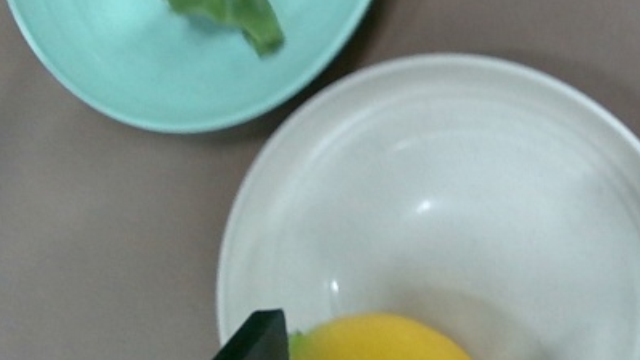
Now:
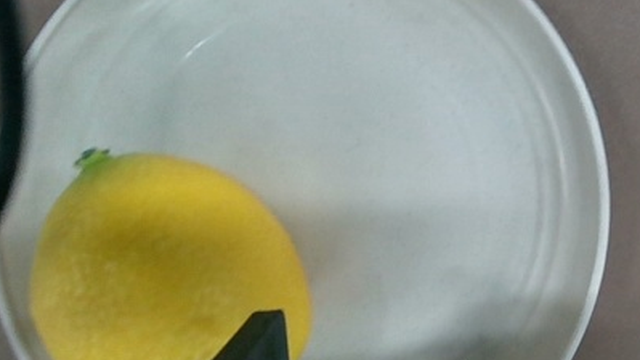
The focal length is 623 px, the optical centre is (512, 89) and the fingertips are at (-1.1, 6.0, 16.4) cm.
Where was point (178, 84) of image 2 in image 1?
[326, 255]
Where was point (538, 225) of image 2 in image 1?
out of view
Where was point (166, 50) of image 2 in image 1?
[306, 234]
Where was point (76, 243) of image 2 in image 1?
out of view
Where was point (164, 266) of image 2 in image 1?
out of view
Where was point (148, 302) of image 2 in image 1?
out of view
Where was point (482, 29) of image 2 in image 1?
[527, 113]
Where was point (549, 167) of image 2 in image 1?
[631, 197]
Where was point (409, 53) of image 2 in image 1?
[481, 155]
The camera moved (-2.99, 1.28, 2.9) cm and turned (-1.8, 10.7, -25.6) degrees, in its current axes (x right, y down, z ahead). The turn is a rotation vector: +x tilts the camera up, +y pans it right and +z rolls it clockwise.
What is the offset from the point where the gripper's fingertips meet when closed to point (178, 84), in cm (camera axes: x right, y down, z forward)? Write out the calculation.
Match in image 1: (326, 255)
Lens distortion: small
Without the rotation = (326, 255) rotated by (1.8, -10.7, 25.6) degrees = (140, 117)
Parallax in x = 140 - 178 = -38 px
Pixels from centre = 140 - 512 = -372 px
Depth = (focal length * move right - pixels from centre * move ahead) / parallax = (623 * (-2.99) - (-372) * 2.9) / (-38) = (-1862.77 - (-1078.8)) / (-38) = -783.97 / (-38) = 20.6 cm
Right of the camera = (x - centre x) * depth / focal length = (178 - 512) * 20.6 / 623 = -11.0 cm
Down from the camera = (y - centre y) * depth / focal length = (84 - 89) * 20.6 / 623 = -0.2 cm
From the fingertips = (right, down, depth) - fingertips = (-11.0, -0.2, 20.6) - (-1.1, 6.0, 16.4) = (-9.9, -6.2, 4.2) cm
Between the fingers? no
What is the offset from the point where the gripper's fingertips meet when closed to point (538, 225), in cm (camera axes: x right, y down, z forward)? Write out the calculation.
Match in image 1: out of view, so can't triangulate
Estimated depth ≈ 20.2 cm
Right of the camera = (x - centre x) * depth / focal length = (538 - 512) * 20.2 / 623 = 0.8 cm
Down from the camera = (y - centre y) * depth / focal length = (225 - 89) * 20.2 / 623 = 4.4 cm
From the fingertips = (right, down, depth) - fingertips = (0.8, 4.4, 20.2) - (-1.1, 6.0, 16.4) = (1.9, -1.6, 3.8) cm
Between the fingers? no
